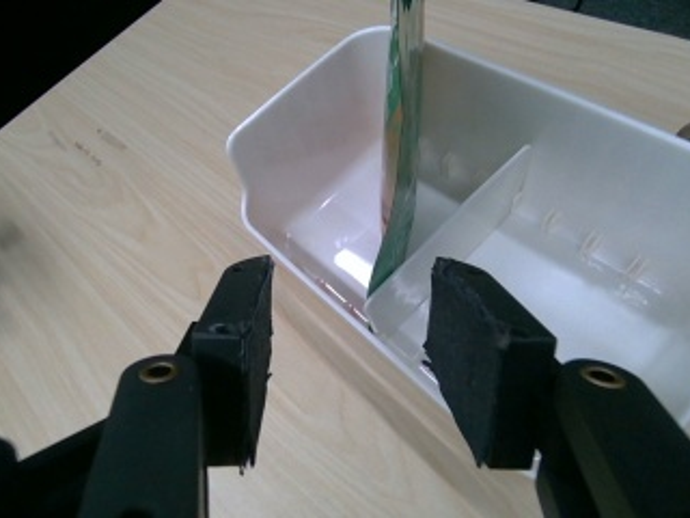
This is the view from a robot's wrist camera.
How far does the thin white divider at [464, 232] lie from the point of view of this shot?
approximately 0.266 m
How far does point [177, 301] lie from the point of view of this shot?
approximately 0.322 m
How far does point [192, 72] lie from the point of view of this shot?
approximately 0.448 m
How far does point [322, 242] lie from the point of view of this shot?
approximately 0.322 m
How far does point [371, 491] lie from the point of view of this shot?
approximately 0.245 m
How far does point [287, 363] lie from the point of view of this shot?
approximately 0.286 m
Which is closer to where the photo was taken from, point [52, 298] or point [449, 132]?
point [449, 132]
